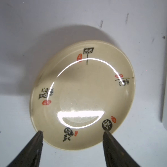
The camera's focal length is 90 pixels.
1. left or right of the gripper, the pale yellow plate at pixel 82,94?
right
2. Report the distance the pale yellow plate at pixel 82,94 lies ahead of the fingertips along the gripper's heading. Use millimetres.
about 52 mm
